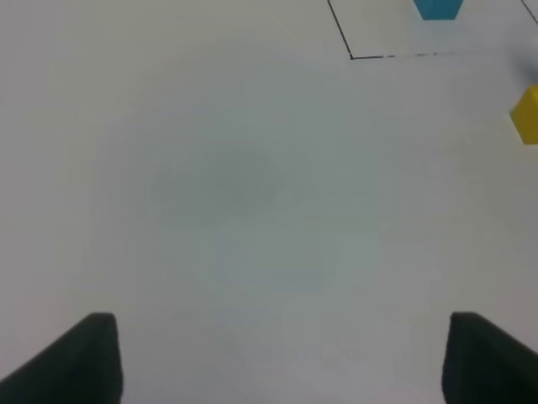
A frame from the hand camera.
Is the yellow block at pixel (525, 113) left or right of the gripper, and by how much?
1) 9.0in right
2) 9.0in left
1
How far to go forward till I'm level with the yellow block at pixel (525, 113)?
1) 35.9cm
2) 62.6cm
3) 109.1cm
1
